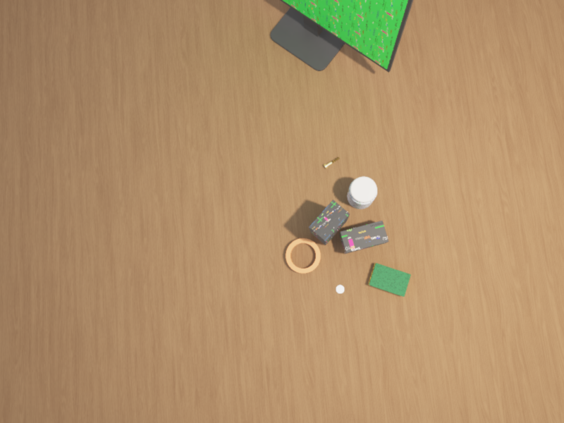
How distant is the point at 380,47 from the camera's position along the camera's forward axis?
1140 mm

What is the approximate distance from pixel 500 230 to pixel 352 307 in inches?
18.93

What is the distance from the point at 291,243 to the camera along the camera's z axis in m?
1.26

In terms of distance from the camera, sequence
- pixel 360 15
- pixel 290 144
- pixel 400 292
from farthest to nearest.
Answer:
1. pixel 290 144
2. pixel 400 292
3. pixel 360 15

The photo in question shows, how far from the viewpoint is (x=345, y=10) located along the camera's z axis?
43.30 inches

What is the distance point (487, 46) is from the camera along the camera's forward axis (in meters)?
1.31

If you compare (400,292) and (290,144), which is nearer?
(400,292)

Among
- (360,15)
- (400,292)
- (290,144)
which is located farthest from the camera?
(290,144)

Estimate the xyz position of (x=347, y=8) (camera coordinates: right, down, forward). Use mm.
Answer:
(169, -520, 1082)

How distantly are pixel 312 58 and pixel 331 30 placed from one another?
127 millimetres

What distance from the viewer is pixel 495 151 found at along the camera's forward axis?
1261 mm

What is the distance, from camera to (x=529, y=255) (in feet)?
3.97

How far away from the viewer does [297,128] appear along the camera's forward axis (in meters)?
1.33

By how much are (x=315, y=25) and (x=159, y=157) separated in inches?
25.21

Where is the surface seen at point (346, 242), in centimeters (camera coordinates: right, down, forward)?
(18.1, 8.8, 119.0)

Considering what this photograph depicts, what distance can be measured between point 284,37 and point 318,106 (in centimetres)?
25.7

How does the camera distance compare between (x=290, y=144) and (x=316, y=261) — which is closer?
(x=316, y=261)

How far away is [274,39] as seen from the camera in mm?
1371

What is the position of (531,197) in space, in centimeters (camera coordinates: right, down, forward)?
(72.6, -4.2, 123.2)

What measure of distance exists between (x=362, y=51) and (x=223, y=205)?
61.5 cm

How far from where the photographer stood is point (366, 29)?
1.11 m

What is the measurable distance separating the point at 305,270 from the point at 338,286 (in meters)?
0.11
